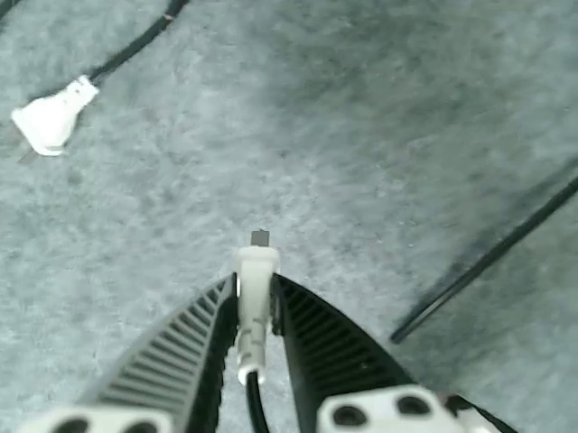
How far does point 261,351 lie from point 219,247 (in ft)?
0.331

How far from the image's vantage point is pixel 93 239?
0.682ft

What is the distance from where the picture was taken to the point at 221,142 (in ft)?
0.637

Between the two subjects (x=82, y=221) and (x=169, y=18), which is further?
(x=82, y=221)

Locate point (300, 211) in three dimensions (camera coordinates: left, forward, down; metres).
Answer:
(-0.006, 0.204, -0.003)

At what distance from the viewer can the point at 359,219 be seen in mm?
205

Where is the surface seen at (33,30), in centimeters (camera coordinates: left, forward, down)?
(11.3, 18.1, -8.4)

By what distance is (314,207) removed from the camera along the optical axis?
20.3 centimetres

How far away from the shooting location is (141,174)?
0.198 metres

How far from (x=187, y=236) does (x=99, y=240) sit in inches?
1.75

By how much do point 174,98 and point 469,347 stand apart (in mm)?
202

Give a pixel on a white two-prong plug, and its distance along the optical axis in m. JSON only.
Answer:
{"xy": [255, 265], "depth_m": 0.127}

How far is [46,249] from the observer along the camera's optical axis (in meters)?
0.210

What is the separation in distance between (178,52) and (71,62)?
0.160ft

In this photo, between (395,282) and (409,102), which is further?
(395,282)

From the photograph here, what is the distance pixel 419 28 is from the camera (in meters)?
0.180

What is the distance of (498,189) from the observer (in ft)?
0.660

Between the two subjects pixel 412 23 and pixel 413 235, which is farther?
pixel 413 235
